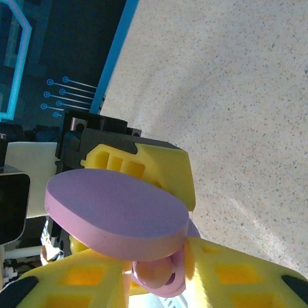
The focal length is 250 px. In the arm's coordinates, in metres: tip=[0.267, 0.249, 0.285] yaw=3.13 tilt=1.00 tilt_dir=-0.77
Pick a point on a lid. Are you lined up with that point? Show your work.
Lid: at (117, 215)
Going straight down, the gripper lands at: (157, 249)
Gap right in the picture ≈ 0.001 m
Gap up in the picture ≈ 0.014 m
Picture right, in the arm's axes = (cos(yaw), sin(yaw)) = (cos(3.13), sin(3.13)) = (-1.000, 0.012)
Picture up, in the arm's axes = (-sin(yaw), cos(yaw)) = (-0.012, -1.000)
Move = gap right × picture right + gap up × picture up = 0.001 × (-1.000, 0.012) + 0.014 × (-0.012, -1.000) = (-0.001, -0.014) m
Goal = tip + move = (0.267, 0.249) + (-0.001, -0.014) = (0.266, 0.235) m
Length of the move = √((-0.001)² + (-0.014)²) = 0.014 m
Lined up (within 0.02 m)? 0.014 < 0.02, so yes
